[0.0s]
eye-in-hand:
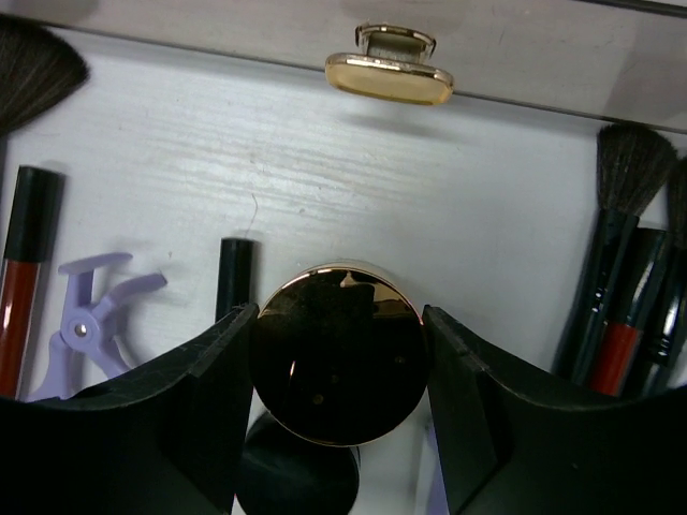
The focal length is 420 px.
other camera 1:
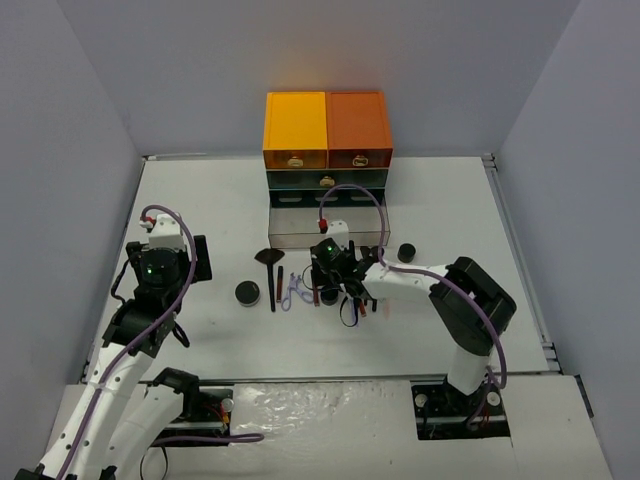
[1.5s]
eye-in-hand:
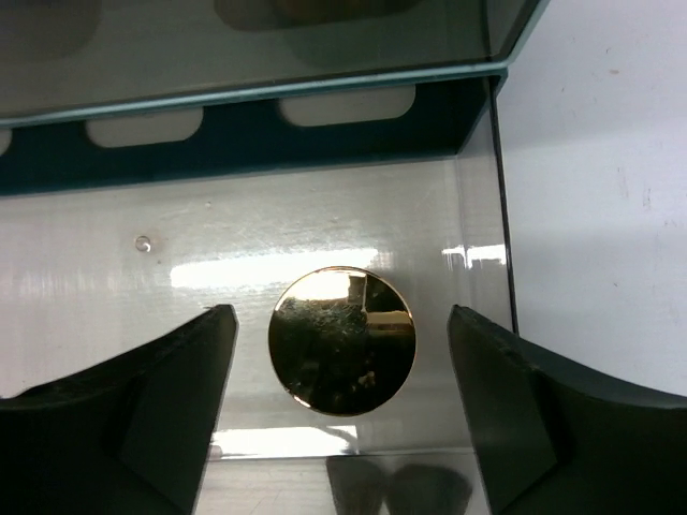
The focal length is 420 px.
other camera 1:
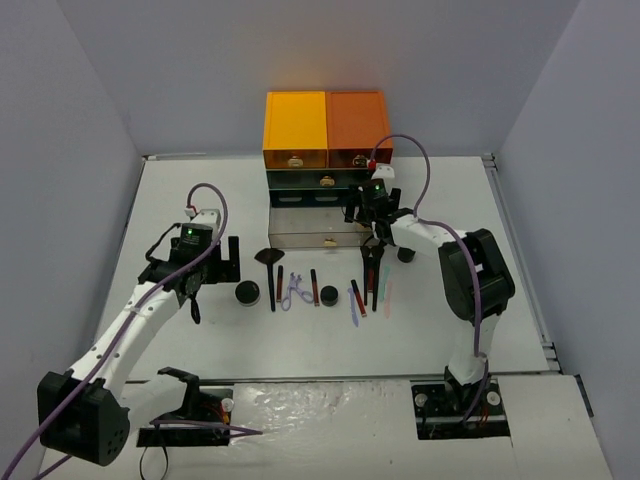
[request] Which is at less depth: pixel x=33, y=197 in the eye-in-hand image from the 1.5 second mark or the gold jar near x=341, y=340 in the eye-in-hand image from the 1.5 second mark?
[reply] The gold jar near x=341, y=340 in the eye-in-hand image from the 1.5 second mark.
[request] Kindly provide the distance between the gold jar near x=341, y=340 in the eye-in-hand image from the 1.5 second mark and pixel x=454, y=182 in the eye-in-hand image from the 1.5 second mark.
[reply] About 10.3 cm.
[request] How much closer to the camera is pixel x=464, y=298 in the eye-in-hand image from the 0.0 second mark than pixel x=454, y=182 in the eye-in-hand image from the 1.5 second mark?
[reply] 3.7 cm.
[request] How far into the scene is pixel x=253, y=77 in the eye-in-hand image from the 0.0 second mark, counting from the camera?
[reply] About 17.1 cm.
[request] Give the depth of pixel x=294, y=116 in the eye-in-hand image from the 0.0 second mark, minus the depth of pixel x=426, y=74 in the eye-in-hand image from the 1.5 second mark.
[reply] 4.5 cm.
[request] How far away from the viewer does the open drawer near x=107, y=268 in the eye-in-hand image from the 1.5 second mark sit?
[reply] About 22.2 cm.
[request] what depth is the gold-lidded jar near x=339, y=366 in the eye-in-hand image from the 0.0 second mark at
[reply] About 13.4 cm.
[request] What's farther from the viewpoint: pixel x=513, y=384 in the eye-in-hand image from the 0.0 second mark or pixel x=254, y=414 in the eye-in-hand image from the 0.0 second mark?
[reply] Pixel x=254, y=414 in the eye-in-hand image from the 0.0 second mark.
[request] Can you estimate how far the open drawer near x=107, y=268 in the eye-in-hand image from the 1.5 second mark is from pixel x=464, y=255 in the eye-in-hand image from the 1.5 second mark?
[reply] About 18.4 cm.
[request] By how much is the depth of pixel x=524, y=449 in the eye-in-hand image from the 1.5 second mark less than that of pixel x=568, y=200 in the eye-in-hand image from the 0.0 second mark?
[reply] 8.3 cm.
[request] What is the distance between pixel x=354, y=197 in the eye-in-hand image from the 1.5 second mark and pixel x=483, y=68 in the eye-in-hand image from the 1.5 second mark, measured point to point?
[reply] About 9.9 cm.
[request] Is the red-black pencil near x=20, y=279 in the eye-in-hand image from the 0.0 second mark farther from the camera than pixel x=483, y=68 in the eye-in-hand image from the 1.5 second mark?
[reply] Yes.
